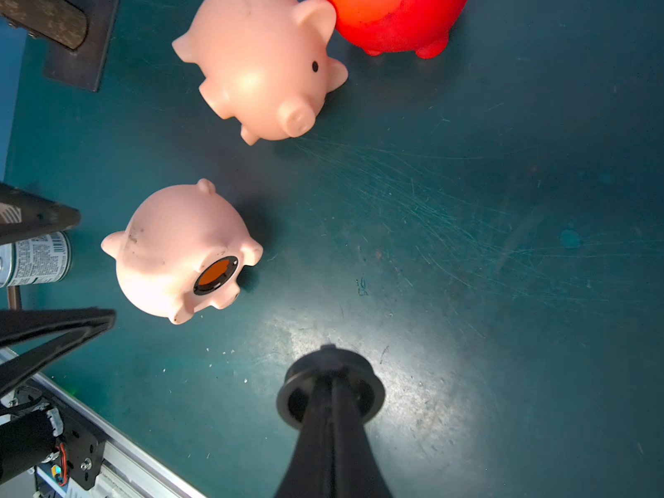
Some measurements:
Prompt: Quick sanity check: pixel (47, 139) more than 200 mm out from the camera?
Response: yes

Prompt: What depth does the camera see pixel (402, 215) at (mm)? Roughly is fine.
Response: about 249 mm

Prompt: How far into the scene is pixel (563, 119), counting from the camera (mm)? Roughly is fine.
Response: about 211 mm

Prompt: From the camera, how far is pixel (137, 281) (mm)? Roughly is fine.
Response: about 225 mm

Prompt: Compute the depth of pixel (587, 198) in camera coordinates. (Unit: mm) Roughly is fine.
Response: about 207 mm

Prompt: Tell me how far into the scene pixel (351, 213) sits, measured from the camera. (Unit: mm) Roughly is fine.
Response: about 264 mm

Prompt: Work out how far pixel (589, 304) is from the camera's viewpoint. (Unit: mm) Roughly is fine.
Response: about 208 mm

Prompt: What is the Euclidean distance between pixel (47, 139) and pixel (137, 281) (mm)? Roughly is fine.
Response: about 403 mm

